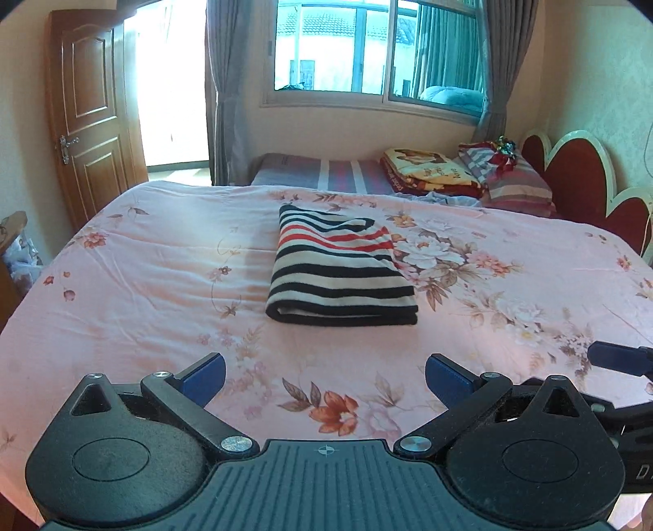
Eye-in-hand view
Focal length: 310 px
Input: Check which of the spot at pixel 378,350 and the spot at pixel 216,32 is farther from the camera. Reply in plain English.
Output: Of the spot at pixel 378,350 and the spot at pixel 216,32, the more distant from the viewpoint is the spot at pixel 216,32.
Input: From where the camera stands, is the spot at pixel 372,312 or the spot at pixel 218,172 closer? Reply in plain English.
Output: Looking at the spot at pixel 372,312 and the spot at pixel 218,172, the camera sits closer to the spot at pixel 372,312.
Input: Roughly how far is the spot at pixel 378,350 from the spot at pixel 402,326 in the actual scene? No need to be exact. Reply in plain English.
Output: The distance of the spot at pixel 378,350 from the spot at pixel 402,326 is about 61 mm.
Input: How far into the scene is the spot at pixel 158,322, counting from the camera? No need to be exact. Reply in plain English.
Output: The camera is separated from the spot at pixel 158,322 by 391 mm.
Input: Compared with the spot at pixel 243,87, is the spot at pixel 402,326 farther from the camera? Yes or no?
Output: no
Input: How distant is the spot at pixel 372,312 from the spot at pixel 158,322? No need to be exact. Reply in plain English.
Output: The distance from the spot at pixel 158,322 to the spot at pixel 372,312 is 310 mm.
